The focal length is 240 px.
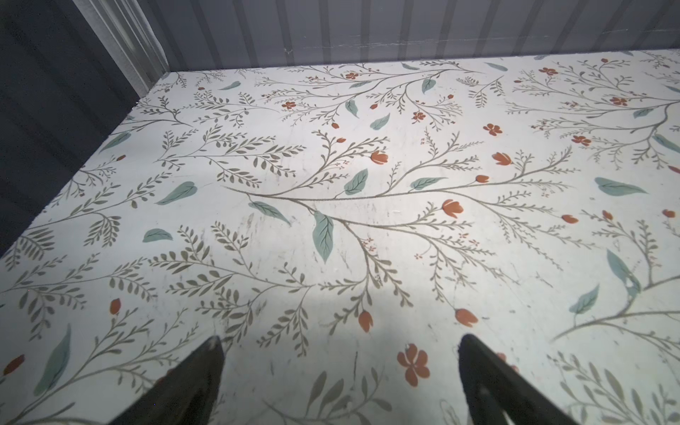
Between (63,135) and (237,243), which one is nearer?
(237,243)

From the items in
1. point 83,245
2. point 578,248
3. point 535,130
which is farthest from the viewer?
point 535,130

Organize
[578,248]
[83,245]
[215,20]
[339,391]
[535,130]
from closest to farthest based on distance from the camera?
[339,391]
[578,248]
[83,245]
[535,130]
[215,20]

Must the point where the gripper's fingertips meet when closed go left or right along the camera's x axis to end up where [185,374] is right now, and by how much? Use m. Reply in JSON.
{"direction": "left", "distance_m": 0.047}

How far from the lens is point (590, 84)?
26.8cm

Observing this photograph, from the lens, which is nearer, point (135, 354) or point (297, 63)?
point (135, 354)

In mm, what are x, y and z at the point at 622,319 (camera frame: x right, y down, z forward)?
(156, 56, 132)

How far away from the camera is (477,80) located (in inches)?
11.21

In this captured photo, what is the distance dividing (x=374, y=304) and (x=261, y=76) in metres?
0.30

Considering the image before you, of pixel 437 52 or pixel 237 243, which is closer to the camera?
pixel 237 243

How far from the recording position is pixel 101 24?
0.30 m

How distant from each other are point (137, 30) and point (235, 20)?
0.13 metres

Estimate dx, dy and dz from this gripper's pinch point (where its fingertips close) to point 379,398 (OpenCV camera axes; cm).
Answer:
(2.0, 3.5, 2.3)

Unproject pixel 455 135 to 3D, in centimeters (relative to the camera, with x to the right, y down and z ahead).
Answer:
(11.0, -6.9, 22.8)

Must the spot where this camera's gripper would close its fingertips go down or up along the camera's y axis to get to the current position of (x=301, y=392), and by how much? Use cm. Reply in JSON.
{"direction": "down", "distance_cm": 3.4}

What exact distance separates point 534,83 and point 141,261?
16.42 inches

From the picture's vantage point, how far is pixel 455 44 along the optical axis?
0.35 meters

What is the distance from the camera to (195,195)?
0.20 m

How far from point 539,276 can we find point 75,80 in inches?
18.86

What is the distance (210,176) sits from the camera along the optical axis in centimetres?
21.2

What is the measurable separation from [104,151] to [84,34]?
161 mm

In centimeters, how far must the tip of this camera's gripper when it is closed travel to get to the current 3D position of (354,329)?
4.4

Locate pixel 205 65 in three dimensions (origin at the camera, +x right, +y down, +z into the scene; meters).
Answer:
(-0.210, -0.215, 0.373)

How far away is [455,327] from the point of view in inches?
5.26

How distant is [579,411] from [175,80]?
0.47m

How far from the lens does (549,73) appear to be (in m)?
0.29

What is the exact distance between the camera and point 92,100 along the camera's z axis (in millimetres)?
289
